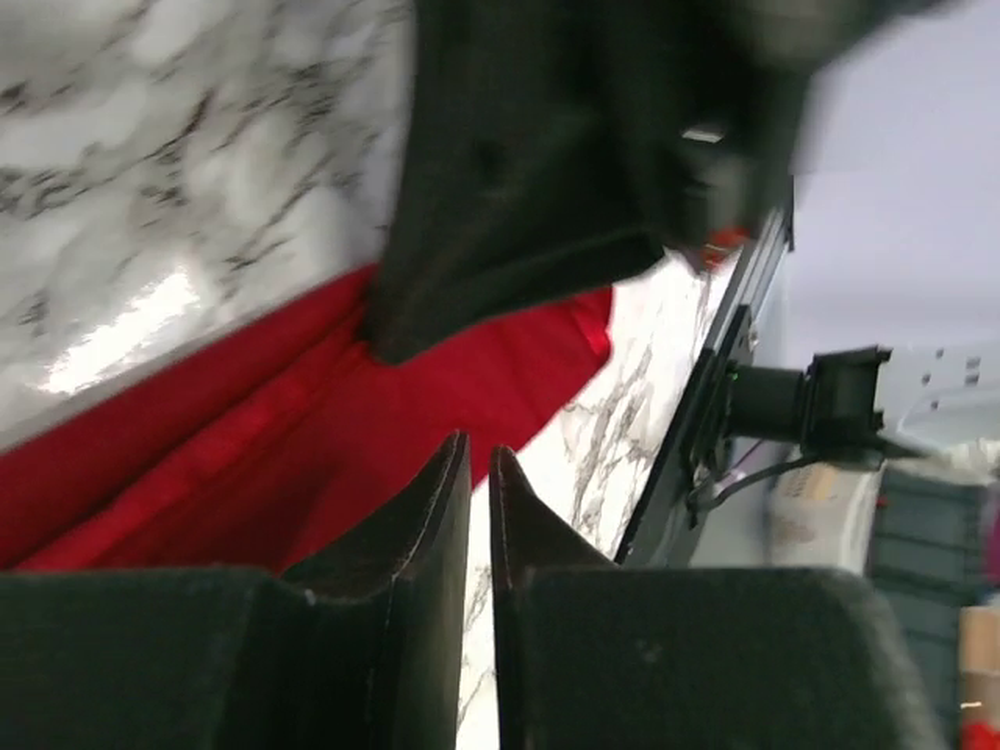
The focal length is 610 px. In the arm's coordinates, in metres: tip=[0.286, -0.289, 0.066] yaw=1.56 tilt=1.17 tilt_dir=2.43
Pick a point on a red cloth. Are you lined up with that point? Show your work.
Red cloth: pixel (252, 452)
Going straight down, the gripper lands at: (366, 442)
Error right in the picture ≈ -0.036 m
Error up in the picture ≈ 0.005 m
Picture right, in the arm's axes = (cos(yaw), sin(yaw)) = (cos(1.56), sin(1.56)) = (0.011, 1.000)
Picture up, in the arm's axes = (-sin(yaw), cos(yaw)) = (-1.000, 0.011)
Move = error right × picture right + error up × picture up = -0.036 × (0.011, 1.000) + 0.005 × (-1.000, 0.011) = (-0.005, -0.036) m
Target = tip + move = (0.286, -0.289) + (-0.005, -0.036) = (0.281, -0.325) m
Length of the move = √((-0.005)² + (-0.036)²) = 0.036 m
Lined up (within 0.02 m)? 0.036 ≥ 0.02, so no
